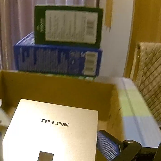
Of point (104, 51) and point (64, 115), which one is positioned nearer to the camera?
point (64, 115)

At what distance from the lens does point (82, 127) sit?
0.14 meters

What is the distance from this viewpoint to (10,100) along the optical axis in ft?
1.64

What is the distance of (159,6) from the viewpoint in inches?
25.61

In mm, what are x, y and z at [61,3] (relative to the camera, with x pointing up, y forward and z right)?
(668, 1355, -142)

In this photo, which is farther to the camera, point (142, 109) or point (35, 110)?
point (142, 109)

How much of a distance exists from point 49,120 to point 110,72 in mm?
899

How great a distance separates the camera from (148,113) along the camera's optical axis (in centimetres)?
55.9

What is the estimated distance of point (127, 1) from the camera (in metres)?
0.73

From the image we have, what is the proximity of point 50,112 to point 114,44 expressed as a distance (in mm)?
870

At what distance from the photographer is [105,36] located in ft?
3.76

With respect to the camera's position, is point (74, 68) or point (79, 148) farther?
point (74, 68)

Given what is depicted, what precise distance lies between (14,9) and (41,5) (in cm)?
108.5

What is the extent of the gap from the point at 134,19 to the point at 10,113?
61.6 cm

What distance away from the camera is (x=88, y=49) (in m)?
0.51

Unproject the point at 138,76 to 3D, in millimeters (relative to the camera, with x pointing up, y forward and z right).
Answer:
(19, 726, 261)

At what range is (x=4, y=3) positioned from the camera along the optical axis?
1.24 m
